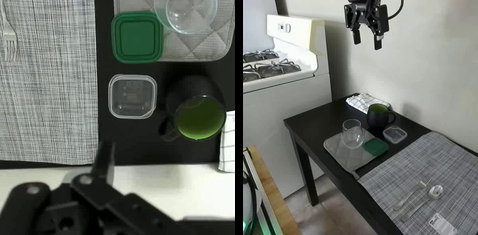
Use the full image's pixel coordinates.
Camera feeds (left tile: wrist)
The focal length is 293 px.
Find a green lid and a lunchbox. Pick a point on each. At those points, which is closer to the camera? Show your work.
Green lid: pixel (136, 38), depth ≈ 51.3 cm
Lunchbox: pixel (132, 97), depth ≈ 57.2 cm
Depths: 51.3 < 57.2
Closer to the camera: green lid
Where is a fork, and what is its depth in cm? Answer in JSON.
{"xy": [9, 39], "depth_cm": 52.6}
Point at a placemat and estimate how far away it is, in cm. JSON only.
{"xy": [37, 95], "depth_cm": 58.4}
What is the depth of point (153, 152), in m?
0.650
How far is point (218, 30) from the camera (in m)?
0.511
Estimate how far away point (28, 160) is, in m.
0.665
